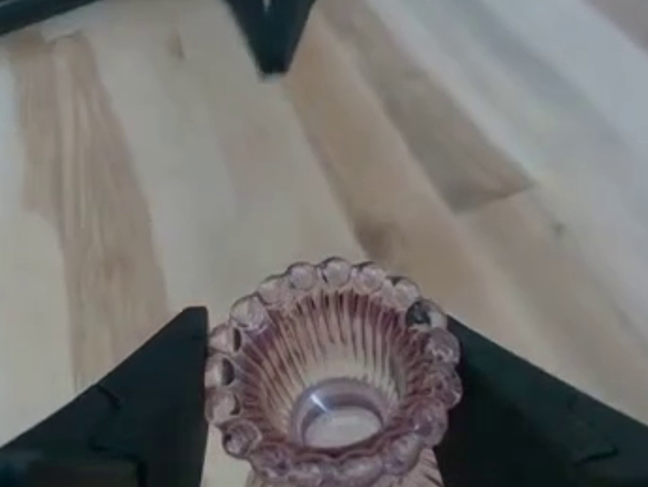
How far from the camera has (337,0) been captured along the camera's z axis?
1.257 ft

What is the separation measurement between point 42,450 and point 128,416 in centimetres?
1.0

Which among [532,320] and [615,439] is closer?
[615,439]

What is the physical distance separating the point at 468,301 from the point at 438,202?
0.052 m

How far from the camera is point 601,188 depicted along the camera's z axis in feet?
0.893

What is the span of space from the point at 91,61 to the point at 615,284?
32.5 centimetres

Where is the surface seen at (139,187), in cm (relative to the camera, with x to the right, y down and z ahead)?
(-9.5, -2.9, 30.8)

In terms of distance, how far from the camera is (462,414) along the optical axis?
8.5 cm

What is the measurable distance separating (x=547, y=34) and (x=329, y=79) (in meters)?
0.118

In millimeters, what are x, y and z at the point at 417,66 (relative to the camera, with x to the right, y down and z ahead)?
(50, -95, 335)

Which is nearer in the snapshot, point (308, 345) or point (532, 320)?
point (308, 345)

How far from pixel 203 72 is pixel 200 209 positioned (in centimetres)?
10.8

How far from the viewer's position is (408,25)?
358 mm

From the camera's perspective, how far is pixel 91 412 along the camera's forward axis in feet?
0.217

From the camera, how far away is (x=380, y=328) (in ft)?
0.307

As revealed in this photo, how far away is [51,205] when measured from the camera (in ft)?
1.008

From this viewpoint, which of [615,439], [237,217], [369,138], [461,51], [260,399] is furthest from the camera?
[461,51]

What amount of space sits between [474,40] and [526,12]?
3.7 centimetres

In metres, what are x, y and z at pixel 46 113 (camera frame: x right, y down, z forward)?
(-0.169, -0.079, 0.356)

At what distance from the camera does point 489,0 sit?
36.3 centimetres

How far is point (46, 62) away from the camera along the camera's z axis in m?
0.388

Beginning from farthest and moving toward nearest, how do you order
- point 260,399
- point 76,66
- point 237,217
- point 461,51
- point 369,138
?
point 76,66 → point 461,51 → point 369,138 → point 237,217 → point 260,399
